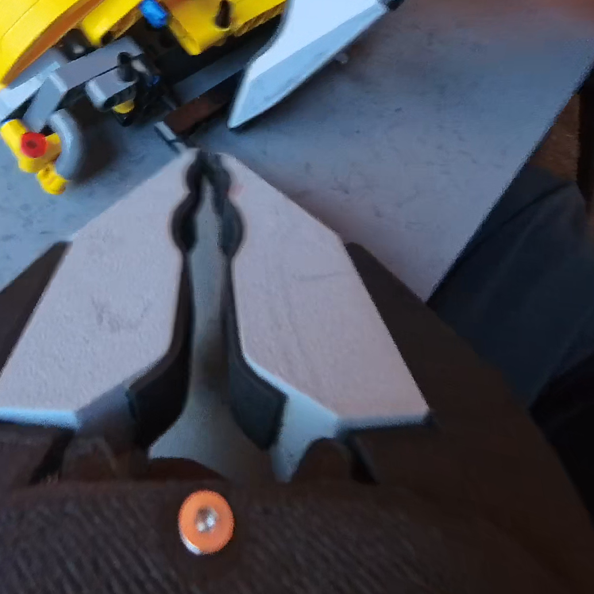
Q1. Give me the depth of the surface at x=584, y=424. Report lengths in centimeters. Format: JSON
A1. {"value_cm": 29.1}

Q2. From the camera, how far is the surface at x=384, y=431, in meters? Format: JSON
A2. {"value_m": 0.072}

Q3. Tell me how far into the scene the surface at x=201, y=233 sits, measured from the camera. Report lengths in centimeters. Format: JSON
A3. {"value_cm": 15.6}

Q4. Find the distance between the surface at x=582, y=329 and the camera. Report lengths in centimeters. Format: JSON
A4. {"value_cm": 33.4}

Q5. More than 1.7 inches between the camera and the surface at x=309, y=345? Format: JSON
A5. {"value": true}

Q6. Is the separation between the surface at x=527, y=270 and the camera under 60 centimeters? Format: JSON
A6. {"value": true}

